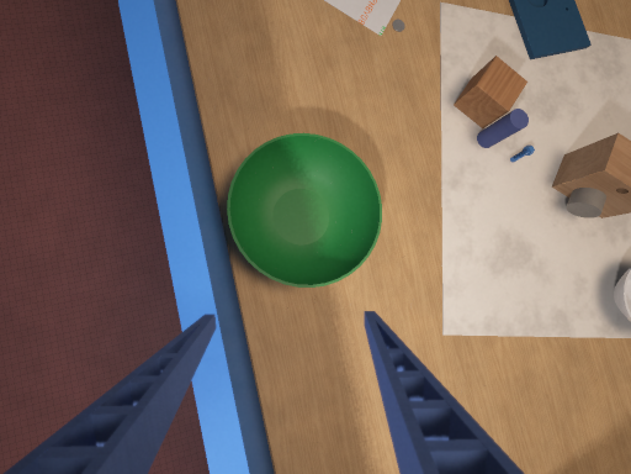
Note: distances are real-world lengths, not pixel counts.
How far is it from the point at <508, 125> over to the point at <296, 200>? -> 278mm.
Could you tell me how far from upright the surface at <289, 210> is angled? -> 90 deg.
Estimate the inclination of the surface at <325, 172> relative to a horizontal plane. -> 42 deg.
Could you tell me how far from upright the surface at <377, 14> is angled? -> 90 deg.
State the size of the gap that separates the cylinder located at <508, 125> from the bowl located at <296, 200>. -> 188mm.
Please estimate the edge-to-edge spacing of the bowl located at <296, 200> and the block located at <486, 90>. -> 184mm.
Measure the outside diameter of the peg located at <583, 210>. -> 39mm.
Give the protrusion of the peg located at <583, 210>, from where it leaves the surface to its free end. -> 24mm.
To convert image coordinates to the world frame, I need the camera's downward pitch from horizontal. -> 77 deg.
